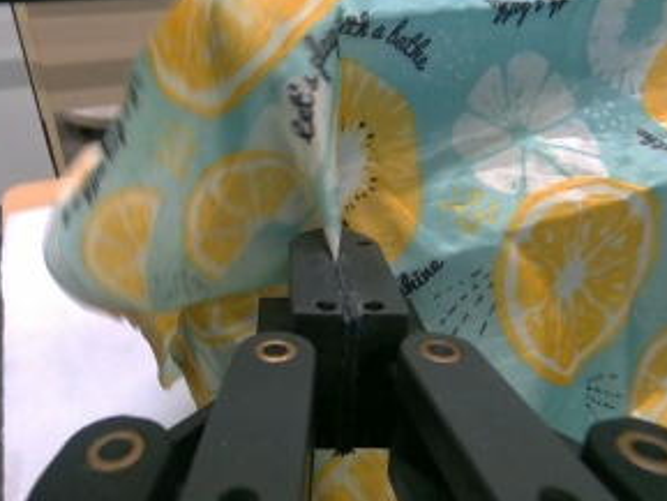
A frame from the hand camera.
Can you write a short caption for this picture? Robot gripper pinching a teal, citrus-print sheet
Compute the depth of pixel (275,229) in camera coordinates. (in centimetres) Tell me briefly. The camera is 11.9 cm from pixel (275,229).
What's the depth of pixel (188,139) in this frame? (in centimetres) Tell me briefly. Depth: 11.4 cm.
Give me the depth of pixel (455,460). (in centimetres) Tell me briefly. I'd estimate 5.7 cm.
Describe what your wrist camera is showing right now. My dark gripper is closed on a thin, flexible sheet with a fruit print that hangs in folds and fills most of the view. To the left, behind it, there is a bright white surface and a blurry background with brown and grey areas.
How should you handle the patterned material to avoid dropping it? Keep the jaws closed and move slowly
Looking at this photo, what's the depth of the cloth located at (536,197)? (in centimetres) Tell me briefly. Somewhere near 14.2 cm.
